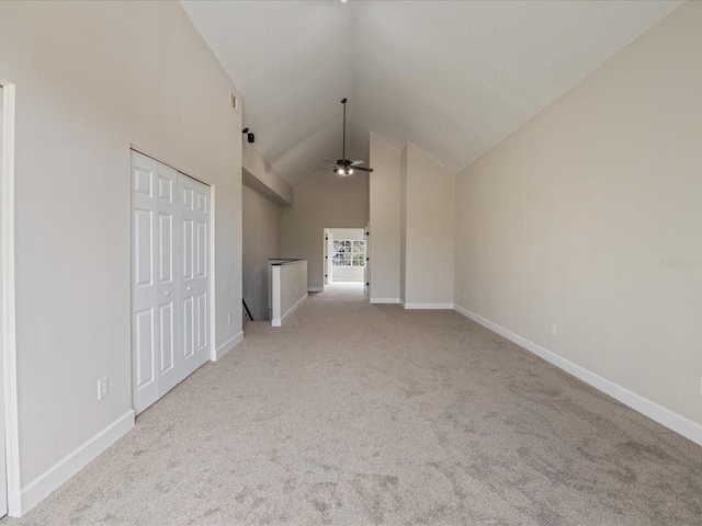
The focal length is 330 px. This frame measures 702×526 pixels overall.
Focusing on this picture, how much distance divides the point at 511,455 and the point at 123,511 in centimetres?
199

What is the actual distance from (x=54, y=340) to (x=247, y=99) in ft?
12.3

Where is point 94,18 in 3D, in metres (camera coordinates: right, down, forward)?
(-1.44, -1.37, 1.85)

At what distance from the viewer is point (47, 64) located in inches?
61.7

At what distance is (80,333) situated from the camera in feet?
5.86

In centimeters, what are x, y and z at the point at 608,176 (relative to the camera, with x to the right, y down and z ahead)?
(217, -73, 278)

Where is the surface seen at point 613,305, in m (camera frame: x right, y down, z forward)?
(2.17, 0.35, 2.72)

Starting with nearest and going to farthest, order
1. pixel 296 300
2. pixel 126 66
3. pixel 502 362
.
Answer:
pixel 126 66, pixel 502 362, pixel 296 300

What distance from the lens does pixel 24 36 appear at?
57.2 inches

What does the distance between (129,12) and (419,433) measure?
131 inches

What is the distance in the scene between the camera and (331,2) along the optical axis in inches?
142

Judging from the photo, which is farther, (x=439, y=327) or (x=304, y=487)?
(x=439, y=327)

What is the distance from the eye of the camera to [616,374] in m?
2.69

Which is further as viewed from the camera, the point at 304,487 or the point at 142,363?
the point at 142,363

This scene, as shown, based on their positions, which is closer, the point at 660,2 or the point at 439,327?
the point at 660,2

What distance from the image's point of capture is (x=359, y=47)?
465cm

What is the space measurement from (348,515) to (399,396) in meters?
1.34

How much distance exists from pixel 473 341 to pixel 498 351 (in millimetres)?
484

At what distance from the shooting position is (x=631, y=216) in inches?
101

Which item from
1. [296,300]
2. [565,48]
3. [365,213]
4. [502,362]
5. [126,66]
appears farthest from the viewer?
[365,213]

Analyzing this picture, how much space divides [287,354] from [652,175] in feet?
12.1

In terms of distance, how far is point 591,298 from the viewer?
2973 millimetres

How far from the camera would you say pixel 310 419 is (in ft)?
7.63
